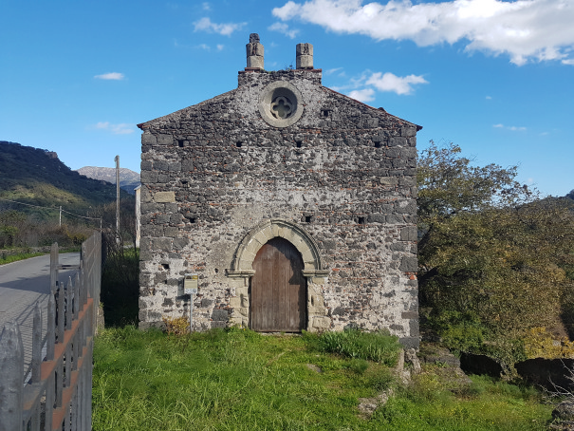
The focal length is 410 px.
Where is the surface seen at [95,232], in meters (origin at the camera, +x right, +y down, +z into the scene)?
(-4.50, 0.39, 9.60)

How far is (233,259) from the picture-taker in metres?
9.38

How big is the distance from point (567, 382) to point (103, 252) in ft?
44.1

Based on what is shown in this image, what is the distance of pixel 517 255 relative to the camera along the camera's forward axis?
11031 millimetres

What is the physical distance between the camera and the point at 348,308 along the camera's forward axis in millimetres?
9289

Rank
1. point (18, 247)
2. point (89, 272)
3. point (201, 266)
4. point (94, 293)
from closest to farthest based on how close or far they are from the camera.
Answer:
point (89, 272), point (94, 293), point (201, 266), point (18, 247)

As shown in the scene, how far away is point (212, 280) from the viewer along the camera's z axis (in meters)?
9.38

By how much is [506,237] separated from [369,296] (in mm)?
5271

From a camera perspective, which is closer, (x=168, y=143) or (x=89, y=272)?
(x=89, y=272)

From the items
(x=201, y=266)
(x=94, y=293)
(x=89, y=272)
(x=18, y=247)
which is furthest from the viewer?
(x=18, y=247)

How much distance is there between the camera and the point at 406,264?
9242mm

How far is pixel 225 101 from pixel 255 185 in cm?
213

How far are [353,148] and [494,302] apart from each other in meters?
5.32

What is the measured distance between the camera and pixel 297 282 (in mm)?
9508

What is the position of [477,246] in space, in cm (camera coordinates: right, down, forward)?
(499, 81, 1070)

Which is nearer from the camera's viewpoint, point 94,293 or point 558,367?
point 94,293

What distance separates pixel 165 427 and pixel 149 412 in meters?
0.42

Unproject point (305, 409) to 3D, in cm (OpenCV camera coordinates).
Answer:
(26, 277, 584)

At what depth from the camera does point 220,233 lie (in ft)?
31.0

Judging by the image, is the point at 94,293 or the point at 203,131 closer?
the point at 94,293

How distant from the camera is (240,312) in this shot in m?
9.35

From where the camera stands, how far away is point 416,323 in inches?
362

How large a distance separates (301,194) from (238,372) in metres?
4.25
